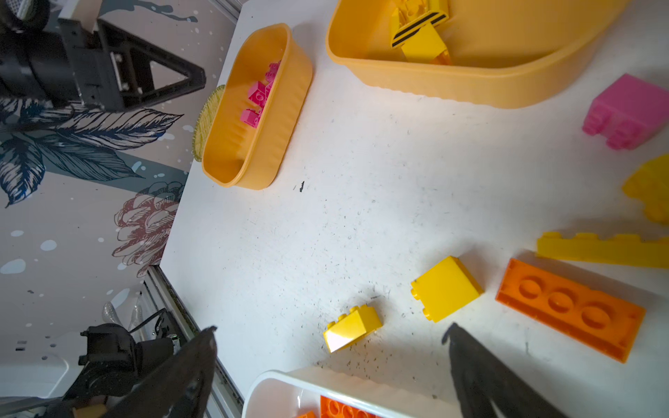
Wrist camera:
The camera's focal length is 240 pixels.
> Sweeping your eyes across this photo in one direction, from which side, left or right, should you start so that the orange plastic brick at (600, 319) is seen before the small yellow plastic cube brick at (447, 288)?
right
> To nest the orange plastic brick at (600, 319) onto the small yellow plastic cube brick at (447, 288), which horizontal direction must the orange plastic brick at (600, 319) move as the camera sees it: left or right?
left
